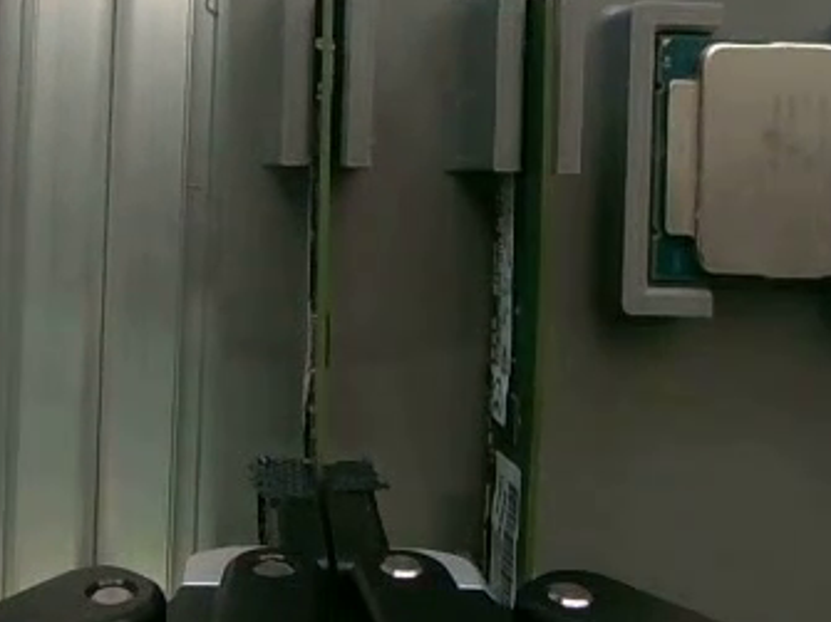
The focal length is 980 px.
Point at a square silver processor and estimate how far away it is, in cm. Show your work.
Position in the image: (792, 162)
Edges: (794, 279), (799, 43)
Span in pixels = √((799 - 794)² + (279 - 43)²) = 236 px
Actual span ≈ 4.4 cm
Depth = focal length × actual span / span in pixels = 980 × 4.4 / 236 = 18.3 cm
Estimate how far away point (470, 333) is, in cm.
19.0
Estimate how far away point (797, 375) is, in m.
0.194
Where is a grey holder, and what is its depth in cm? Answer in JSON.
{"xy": [415, 323], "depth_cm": 18.9}
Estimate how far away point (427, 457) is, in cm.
18.9
